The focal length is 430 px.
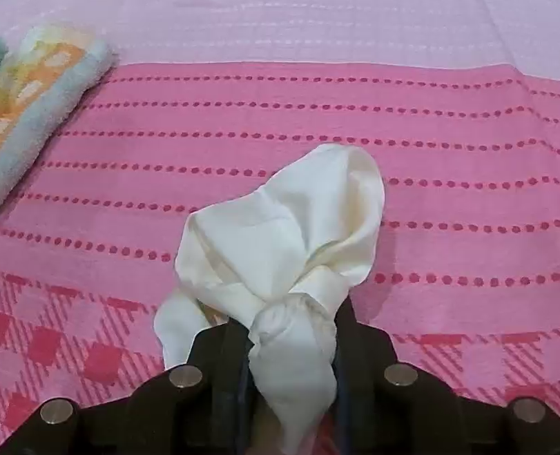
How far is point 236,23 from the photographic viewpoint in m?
0.231

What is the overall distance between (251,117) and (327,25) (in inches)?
3.32

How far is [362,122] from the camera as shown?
17.2 centimetres

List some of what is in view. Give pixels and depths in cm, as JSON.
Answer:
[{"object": "towel", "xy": [18, 126], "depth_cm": 16.9}, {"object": "cream cloth", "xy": [294, 244], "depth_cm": 10.0}]

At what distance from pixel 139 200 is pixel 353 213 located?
3.66 inches

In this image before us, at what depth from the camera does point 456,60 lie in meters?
0.191

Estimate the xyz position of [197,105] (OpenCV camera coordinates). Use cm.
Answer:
(-3.9, -5.6, 19.0)

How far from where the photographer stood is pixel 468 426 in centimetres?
6.9

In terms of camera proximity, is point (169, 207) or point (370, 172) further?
point (169, 207)

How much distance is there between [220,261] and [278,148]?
0.247 ft

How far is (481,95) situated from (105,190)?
172mm

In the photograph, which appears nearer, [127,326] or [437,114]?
[127,326]

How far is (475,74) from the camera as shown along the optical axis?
18.3 centimetres

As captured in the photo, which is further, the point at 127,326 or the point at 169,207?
the point at 169,207

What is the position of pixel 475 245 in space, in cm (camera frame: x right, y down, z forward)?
(6.6, 0.7, 13.3)

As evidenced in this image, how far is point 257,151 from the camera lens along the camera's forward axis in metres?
0.169

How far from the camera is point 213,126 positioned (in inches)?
7.10

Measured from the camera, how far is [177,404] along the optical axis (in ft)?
0.240
